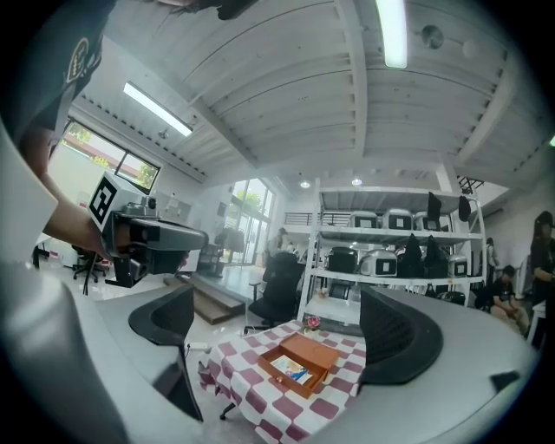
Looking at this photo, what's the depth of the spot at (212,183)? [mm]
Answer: 3308 millimeters
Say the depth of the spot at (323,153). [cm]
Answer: 202.0 centimeters
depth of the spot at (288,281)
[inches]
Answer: 66.8 inches
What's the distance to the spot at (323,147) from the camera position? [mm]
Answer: 1946 millimeters
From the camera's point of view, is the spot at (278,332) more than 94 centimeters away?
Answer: no
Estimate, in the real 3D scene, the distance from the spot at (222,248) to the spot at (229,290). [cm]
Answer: 197.8 centimeters
